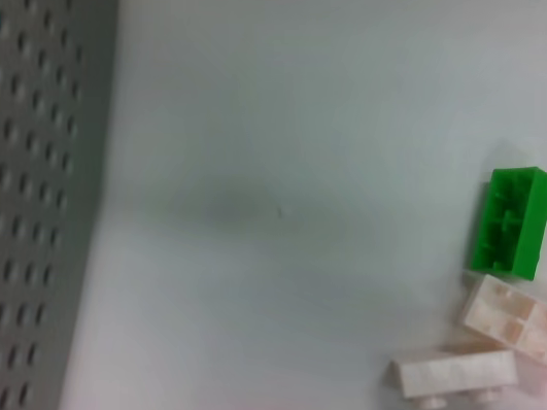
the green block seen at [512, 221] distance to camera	0.184 meters
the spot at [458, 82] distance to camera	0.201 meters
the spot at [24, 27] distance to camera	0.142 meters
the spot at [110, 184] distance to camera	0.204 meters
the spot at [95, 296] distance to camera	0.199 meters
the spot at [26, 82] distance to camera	0.145 meters
